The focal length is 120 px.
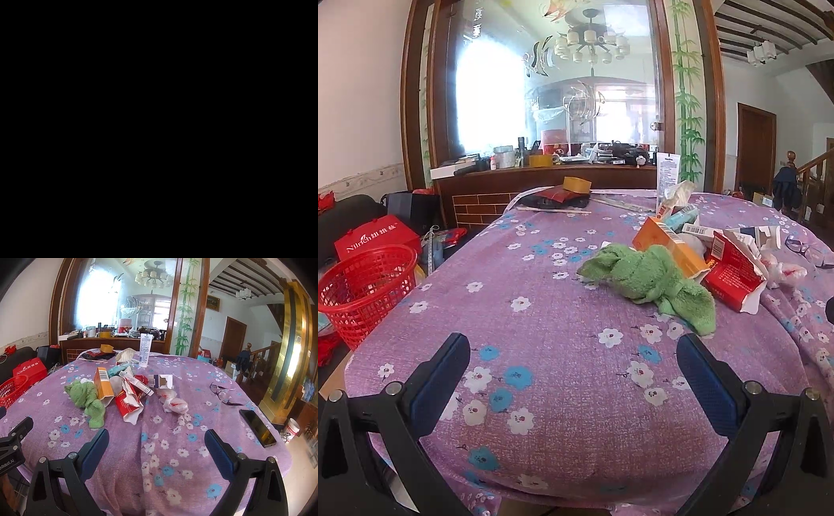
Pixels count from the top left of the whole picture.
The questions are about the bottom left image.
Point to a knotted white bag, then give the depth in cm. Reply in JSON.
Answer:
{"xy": [175, 404], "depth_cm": 26.4}

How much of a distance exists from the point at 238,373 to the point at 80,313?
3610 mm

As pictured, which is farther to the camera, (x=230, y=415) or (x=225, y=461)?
(x=230, y=415)

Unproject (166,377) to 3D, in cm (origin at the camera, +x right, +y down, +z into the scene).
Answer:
(2.3, -4.4, 29.4)

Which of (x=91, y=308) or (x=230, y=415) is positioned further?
(x=91, y=308)

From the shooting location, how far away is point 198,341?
37.13 inches

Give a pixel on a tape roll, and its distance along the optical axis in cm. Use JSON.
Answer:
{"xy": [106, 348], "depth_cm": 59.6}

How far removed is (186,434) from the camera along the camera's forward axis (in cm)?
23.7

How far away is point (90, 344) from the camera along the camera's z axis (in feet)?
3.17

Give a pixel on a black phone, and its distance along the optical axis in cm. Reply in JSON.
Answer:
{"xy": [257, 429], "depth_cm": 25.5}

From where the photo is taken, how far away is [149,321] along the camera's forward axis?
3.382 ft

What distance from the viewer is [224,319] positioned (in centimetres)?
330.0

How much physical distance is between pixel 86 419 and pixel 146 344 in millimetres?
421

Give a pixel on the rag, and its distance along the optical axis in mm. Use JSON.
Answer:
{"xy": [87, 397], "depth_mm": 237}

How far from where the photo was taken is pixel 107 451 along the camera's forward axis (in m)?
0.18

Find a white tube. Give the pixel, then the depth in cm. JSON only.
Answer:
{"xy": [146, 351], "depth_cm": 53.5}

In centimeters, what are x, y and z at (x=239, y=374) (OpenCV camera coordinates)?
(210.7, -55.3, 257.4)

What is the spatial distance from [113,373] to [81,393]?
119 mm

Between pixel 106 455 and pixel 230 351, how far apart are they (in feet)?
16.63

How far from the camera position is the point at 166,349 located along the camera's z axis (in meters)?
1.01

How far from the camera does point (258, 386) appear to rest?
7.424ft

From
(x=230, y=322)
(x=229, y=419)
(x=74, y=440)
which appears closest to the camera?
(x=74, y=440)
